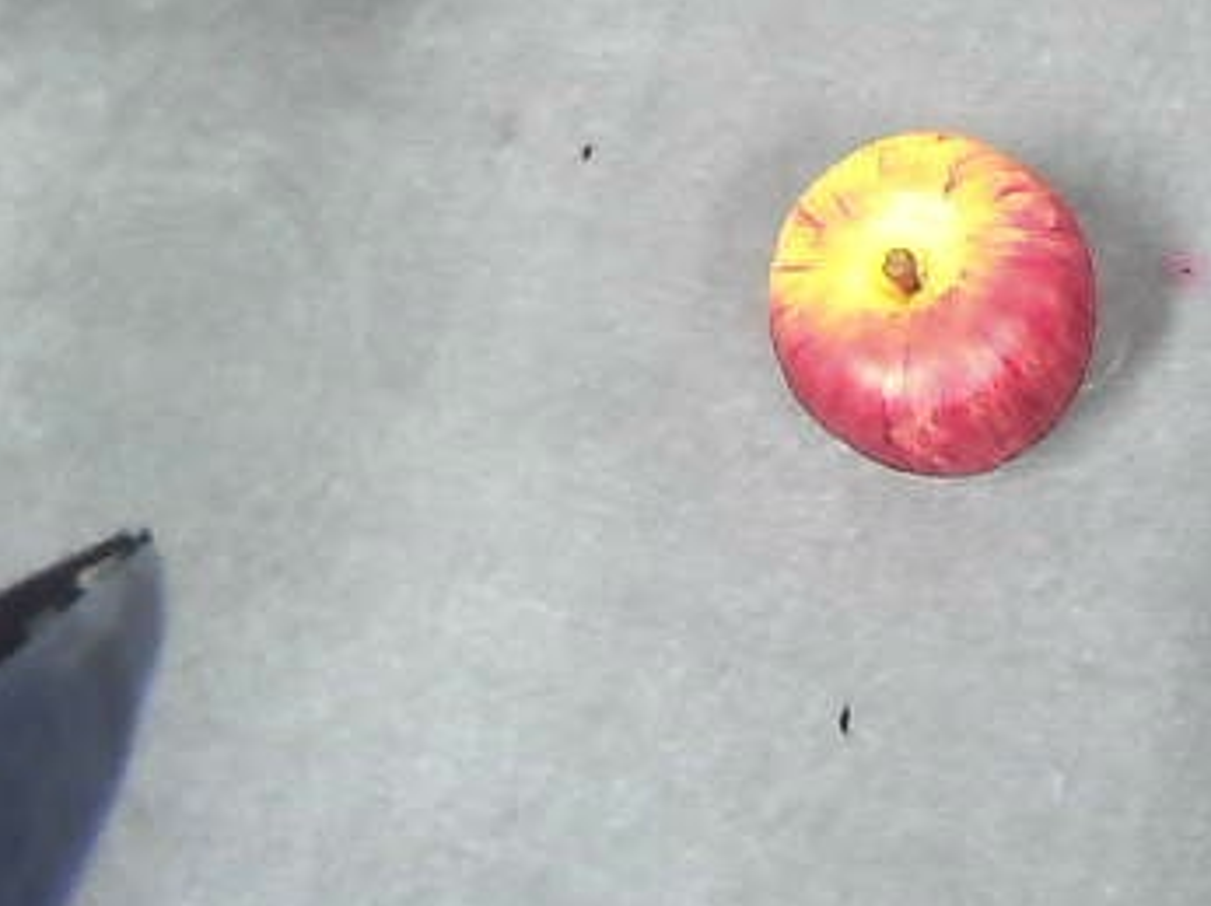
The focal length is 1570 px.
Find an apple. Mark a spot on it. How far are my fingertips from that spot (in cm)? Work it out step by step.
Where the fingertips would meet: at (740, 575), depth ≈ 13.4 cm
Apple: at (932, 302), depth ≈ 32.2 cm
Forward = object depth - fingertip depth = 32.2 - 13.4 = 18.8 cm
Right of the fingertips ≈ 3.9 cm
Down from the fingertips ≈ -1.9 cm
Distance = sqrt(forward^2 + right^2 + down^2) = sqrt(18.8^2 + 3.9^2 + (-1.9)^2) = 19.3 cm
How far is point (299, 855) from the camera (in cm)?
36.2
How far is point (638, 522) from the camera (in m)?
0.38
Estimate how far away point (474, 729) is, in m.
0.37
